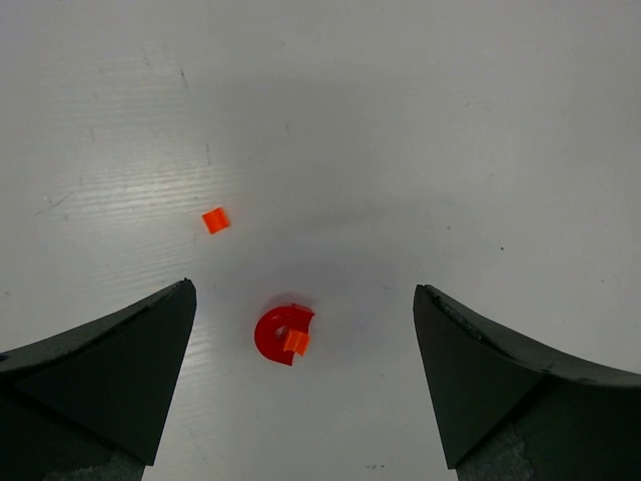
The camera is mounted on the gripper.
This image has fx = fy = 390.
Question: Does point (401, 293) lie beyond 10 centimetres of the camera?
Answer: Yes

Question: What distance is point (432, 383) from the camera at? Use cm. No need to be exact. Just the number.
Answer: 13

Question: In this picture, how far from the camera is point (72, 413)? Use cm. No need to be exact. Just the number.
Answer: 8

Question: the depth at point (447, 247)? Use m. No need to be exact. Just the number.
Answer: 0.35

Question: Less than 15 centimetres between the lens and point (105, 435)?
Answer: Yes

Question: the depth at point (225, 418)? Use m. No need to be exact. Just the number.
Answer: 0.31

